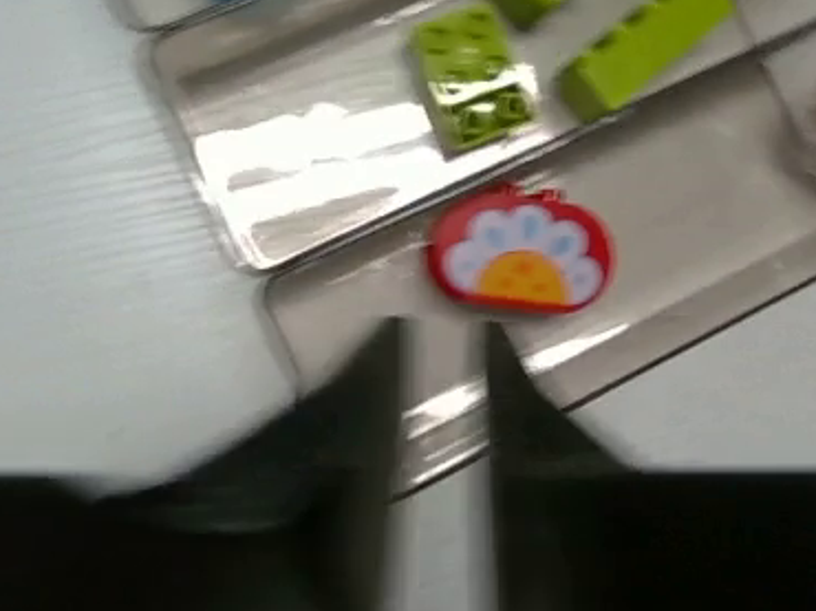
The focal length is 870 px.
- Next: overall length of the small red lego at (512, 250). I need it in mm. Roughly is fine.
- around 64 millimeters
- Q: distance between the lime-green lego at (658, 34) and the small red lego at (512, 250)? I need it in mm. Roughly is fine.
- around 96 millimeters
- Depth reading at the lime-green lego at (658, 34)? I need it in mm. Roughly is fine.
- around 314 millimeters
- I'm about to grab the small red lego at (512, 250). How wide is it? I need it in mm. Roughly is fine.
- around 40 millimeters
